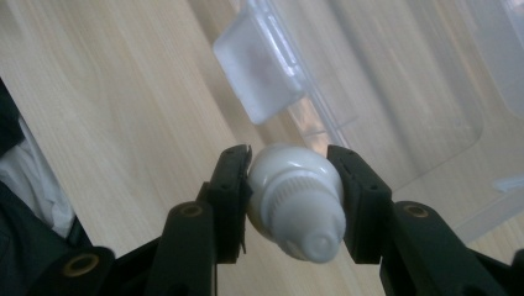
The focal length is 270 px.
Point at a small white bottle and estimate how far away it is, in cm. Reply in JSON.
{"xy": [297, 204], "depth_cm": 7.0}
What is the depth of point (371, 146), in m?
0.263
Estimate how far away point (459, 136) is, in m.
0.271
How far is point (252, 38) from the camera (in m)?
0.177
